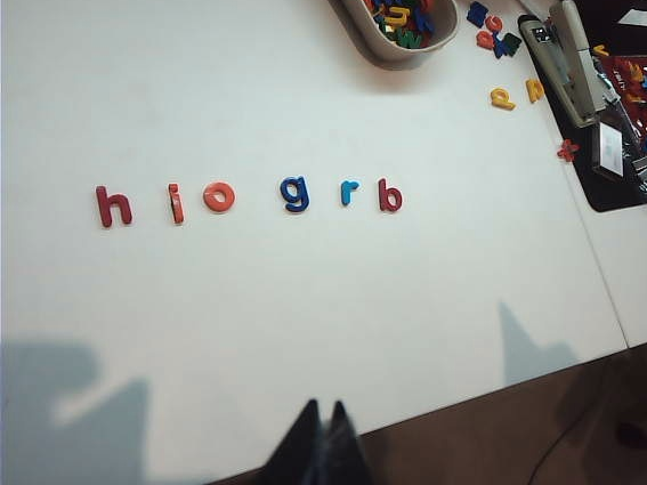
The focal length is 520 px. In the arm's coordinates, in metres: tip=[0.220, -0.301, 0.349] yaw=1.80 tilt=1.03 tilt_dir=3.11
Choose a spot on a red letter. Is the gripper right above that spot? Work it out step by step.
Red letter: at (105, 200)
Where the gripper would land: (165, 457)
Error right in the image: about -0.079 m
Error up in the image: about 0.173 m
Image right, in the arm's axes = (cos(yaw), sin(yaw)) = (cos(1.80), sin(1.80)) = (-0.227, 0.974)
Image up, in the arm's axes = (-sin(yaw), cos(yaw)) = (-0.974, -0.227)
Move = error right * image right + error up * image up = -0.079 * (-0.227, 0.974) + 0.173 * (-0.974, -0.227) = (-0.151, -0.116) m
Goal = tip + move = (0.220, -0.301) + (-0.151, -0.116) = (0.069, -0.417) m
Length of the move = sqrt((-0.151)^2 + (-0.116)^2) = 0.190 m
Lined up (within 0.02 m)? 0.190 >= 0.02, so no
